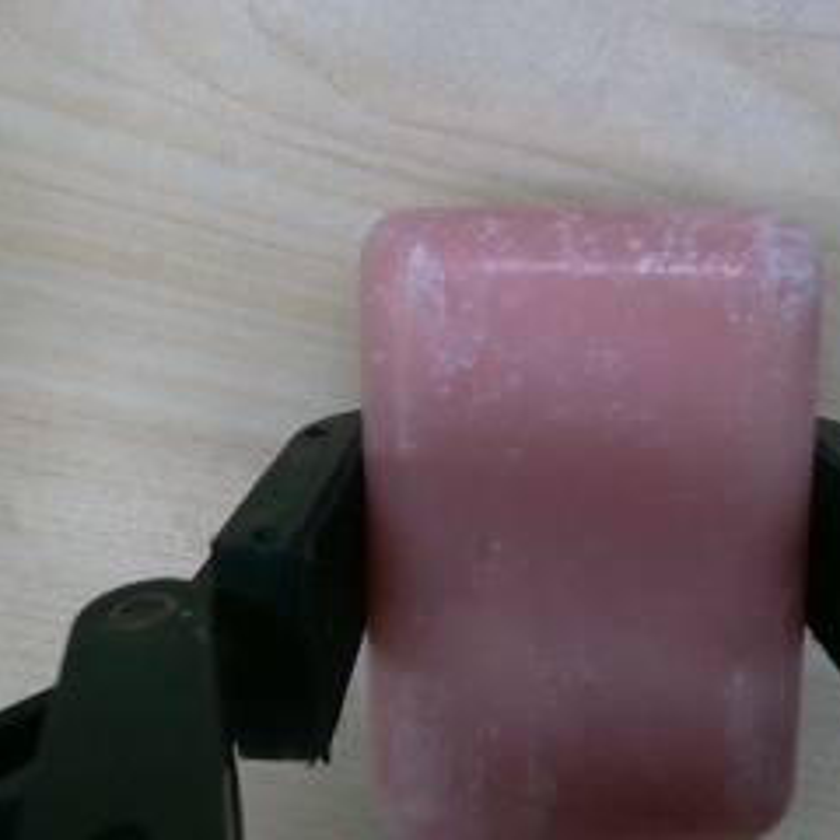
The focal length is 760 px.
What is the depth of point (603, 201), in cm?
11.0
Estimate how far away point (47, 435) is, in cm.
11.4
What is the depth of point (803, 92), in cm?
10.8
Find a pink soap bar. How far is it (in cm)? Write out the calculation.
Location: (593, 341)
Opposite edges: (372, 525), (806, 525)
Apparent size = 806 - 372 = 434 px
Physical size: about 4.5 cm
Distance = focal length * physical size / apparent size = 760 * 4.5 / 434 = 7.9 cm
